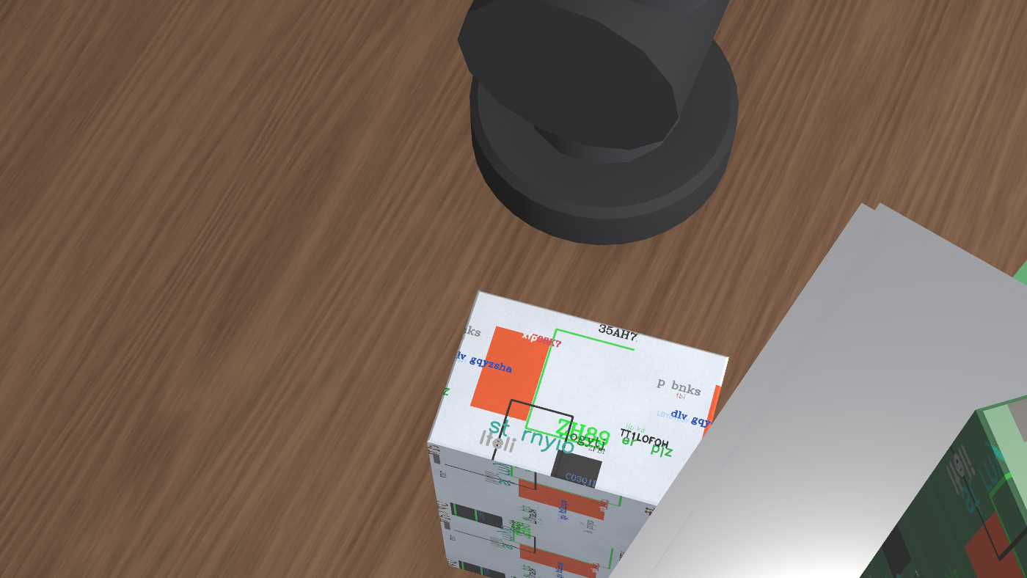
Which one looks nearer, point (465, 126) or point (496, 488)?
point (496, 488)

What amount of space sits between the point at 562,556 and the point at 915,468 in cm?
22.2

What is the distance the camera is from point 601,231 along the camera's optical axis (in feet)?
2.528

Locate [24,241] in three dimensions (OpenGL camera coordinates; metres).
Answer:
(-0.238, 0.023, -0.792)

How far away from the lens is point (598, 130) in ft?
2.314

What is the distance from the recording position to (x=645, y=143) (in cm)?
69.8

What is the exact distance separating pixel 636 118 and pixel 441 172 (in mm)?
151

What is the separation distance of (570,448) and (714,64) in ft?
0.931

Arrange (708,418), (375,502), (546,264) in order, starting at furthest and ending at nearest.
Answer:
(546,264) → (375,502) → (708,418)

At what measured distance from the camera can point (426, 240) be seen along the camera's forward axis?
79.0 centimetres

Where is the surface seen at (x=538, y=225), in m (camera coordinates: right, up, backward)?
(0.012, 0.031, -0.783)

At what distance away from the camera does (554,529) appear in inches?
24.61

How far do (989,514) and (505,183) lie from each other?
51.0 cm

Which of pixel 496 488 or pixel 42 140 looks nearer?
pixel 496 488

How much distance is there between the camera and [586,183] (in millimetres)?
763

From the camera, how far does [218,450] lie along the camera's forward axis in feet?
2.445

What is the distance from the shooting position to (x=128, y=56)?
83.7 cm
